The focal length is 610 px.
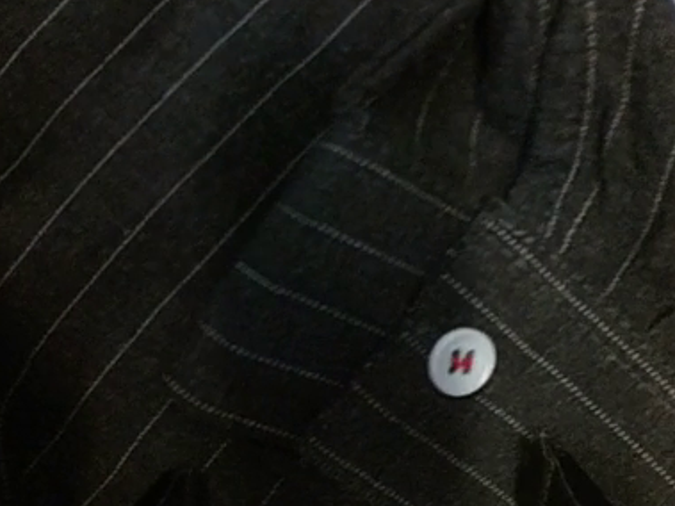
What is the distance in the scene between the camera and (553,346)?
0.095 meters

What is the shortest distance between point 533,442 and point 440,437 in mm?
15

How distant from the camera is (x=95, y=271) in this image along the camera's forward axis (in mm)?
100

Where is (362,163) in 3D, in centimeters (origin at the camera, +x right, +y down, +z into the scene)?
(0.4, -1.4, 9.7)

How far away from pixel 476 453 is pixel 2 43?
0.108 meters

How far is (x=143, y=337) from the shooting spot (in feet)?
0.334

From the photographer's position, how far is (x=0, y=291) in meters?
0.098

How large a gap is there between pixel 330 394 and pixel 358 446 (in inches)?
0.40

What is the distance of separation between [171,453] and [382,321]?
44mm

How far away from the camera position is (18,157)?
0.098m

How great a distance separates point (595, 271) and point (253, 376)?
59mm

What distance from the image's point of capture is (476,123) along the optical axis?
9.9 centimetres

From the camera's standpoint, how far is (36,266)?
9.9cm

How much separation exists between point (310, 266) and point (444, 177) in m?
0.026

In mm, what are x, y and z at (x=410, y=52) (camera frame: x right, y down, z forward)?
(12, -33, 97)

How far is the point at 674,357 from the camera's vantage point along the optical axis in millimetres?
91

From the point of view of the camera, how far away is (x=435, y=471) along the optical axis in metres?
0.099

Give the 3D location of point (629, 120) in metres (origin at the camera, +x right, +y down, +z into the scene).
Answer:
(0.048, -0.021, 0.091)
